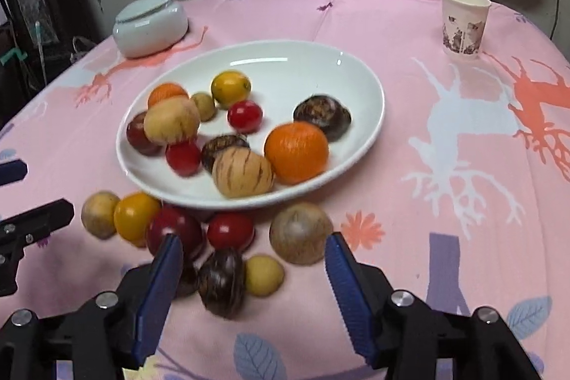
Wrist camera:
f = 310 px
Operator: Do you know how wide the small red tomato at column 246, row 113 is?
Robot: 3.2 centimetres
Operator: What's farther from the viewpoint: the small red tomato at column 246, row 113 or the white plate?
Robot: The white plate
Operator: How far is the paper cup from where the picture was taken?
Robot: 26.9 centimetres
